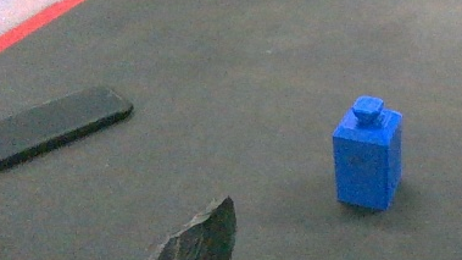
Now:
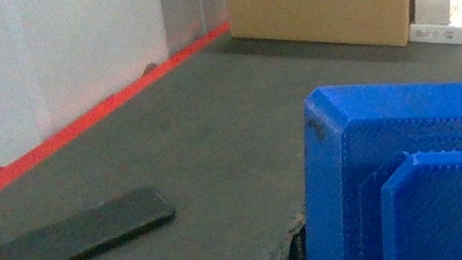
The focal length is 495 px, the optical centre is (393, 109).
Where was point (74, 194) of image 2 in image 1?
[16, 96]
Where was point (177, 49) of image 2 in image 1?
out of view
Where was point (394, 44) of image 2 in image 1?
out of view
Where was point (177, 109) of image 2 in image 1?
[130, 14]
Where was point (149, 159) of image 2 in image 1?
[101, 60]
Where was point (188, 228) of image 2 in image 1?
[148, 123]
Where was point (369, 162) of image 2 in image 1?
moved
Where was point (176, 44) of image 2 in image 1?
out of view
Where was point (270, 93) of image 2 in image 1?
out of view
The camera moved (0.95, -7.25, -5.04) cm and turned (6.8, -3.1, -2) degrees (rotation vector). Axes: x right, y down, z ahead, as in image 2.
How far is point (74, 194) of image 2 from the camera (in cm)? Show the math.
In image 1: (16, 96)
Lens distortion: small
Corrected for the turn = (16, 96) rotated by (-6.8, 3.1, 2) degrees = (56, 142)
Parallax in y = 142 − 194 = -52 px
Pixels from centre = 142 − 109 = 33 px
Depth = (focal length × move down − pixels from centre × move ahead) ÷ parallax = (495 × (-7.25) − 33 × (-5.04)) ÷ (-52) = (-3588.75 − (-166.32)) ÷ (-52) = -3422.43 ÷ (-52) = 65.8 cm
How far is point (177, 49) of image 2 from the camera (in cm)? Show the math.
In image 1: out of view, so can't triangulate
Depth by eye ≈ 117.9 cm
